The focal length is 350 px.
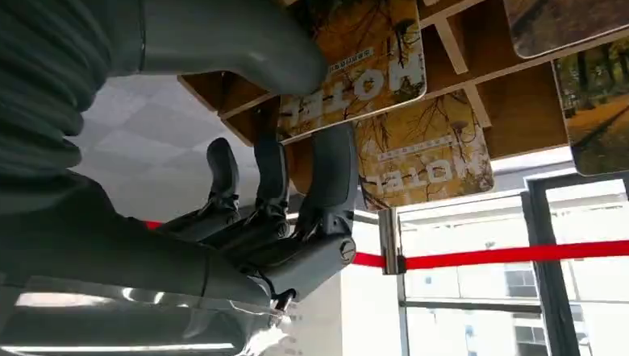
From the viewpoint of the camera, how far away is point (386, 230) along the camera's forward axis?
1284 millimetres

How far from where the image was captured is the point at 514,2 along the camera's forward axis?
0.233ft

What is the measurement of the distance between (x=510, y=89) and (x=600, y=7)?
0.050 m

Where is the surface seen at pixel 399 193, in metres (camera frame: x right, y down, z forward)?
(0.031, 0.006, 0.130)

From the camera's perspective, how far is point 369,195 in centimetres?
13.6

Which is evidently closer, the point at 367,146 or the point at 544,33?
the point at 544,33

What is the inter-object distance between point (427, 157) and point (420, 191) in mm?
12

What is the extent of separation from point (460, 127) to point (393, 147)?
0.078ft

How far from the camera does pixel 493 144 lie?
0.114 metres

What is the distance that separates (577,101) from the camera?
0.319ft

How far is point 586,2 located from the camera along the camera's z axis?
6.6cm

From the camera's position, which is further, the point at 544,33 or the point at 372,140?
the point at 372,140

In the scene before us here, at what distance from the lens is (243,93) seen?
12.0 centimetres

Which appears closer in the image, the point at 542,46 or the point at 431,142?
the point at 542,46

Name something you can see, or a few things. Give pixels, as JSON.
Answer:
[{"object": "yellow autumn-tree card", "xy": [364, 59]}]

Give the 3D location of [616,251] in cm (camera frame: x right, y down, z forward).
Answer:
(74.5, 18.2, 87.6)

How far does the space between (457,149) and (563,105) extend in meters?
0.031

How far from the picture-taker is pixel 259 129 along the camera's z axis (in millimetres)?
145
